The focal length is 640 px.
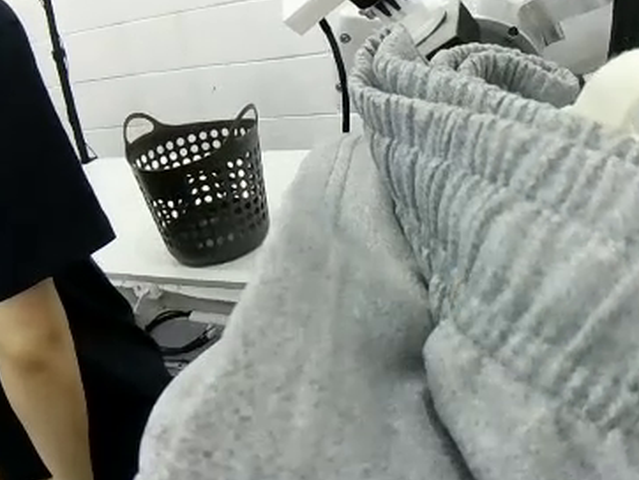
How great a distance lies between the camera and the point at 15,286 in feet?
1.58

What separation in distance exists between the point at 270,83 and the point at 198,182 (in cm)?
102.6

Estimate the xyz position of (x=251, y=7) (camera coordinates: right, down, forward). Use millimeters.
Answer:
(-218, -695, 1840)

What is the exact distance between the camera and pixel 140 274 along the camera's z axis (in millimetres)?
1087

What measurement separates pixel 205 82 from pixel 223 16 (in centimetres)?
23.1

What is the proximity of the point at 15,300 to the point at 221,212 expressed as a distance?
54.8 centimetres

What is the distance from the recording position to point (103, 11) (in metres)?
2.05

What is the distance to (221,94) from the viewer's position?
202.0cm

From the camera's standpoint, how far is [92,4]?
2.05 meters

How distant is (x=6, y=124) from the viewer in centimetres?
47.3

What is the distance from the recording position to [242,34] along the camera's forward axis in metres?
1.89

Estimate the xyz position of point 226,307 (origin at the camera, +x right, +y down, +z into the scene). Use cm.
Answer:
(-33.3, 24.4, 226.3)

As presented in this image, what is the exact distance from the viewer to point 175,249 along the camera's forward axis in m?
1.07

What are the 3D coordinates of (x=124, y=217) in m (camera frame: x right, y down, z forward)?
(-0.417, -0.042, 1.323)

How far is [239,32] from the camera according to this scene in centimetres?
189.3
